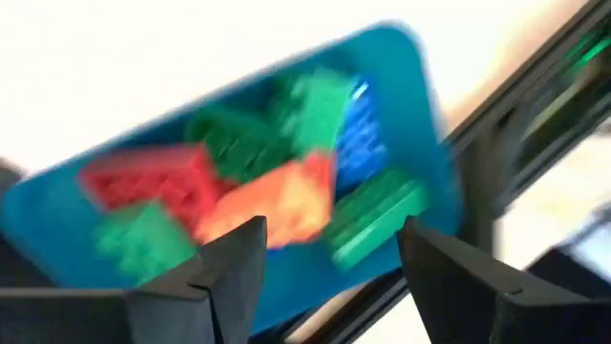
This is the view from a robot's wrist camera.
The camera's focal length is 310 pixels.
To check whether a tray fits between them, you run a ruler from the green block at (374, 209) toward the green brick at (249, 148). Which way in the picture does it point, left or right?
left
Using pixel coordinates with the origin at the top-left corner, does the green block at (374, 209) have a smaller x value than the green brick at (249, 148)?
no
